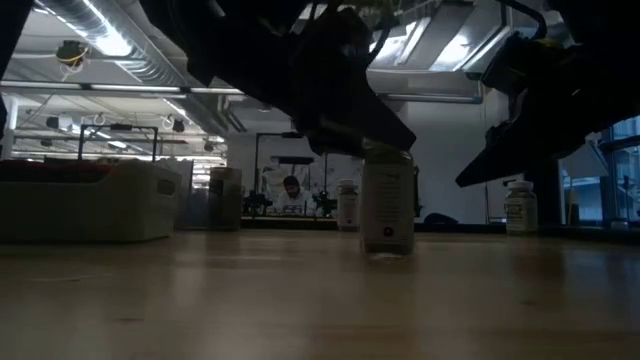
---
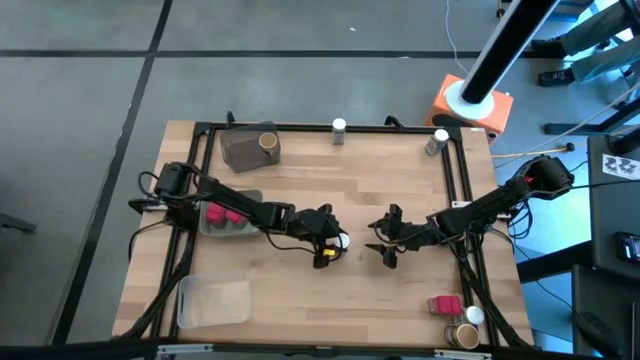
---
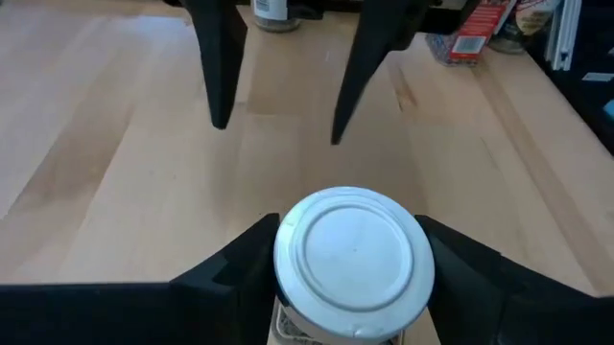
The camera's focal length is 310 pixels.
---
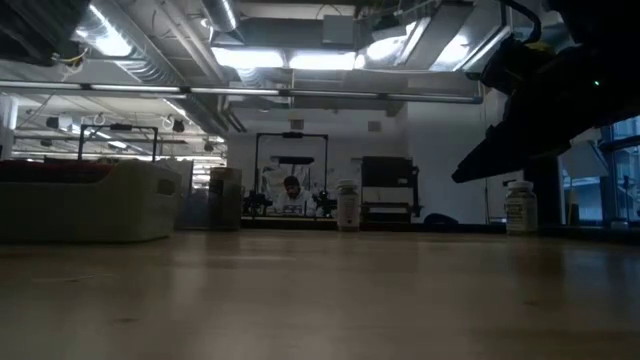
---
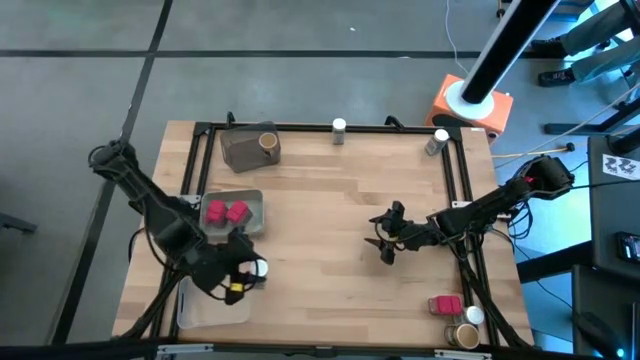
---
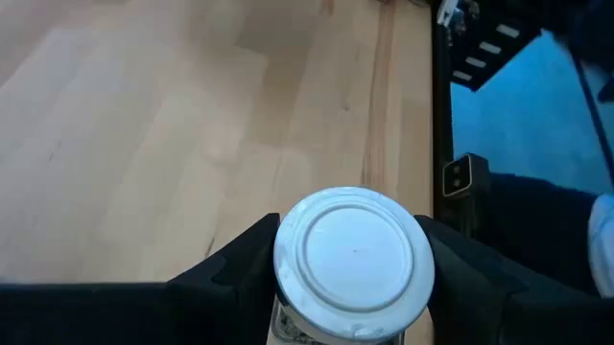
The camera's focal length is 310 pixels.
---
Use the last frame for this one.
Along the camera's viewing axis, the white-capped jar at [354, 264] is 0.078 metres out.
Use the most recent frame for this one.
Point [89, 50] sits 0.342 metres from the camera.
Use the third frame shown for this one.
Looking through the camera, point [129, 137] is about 0.243 metres away.
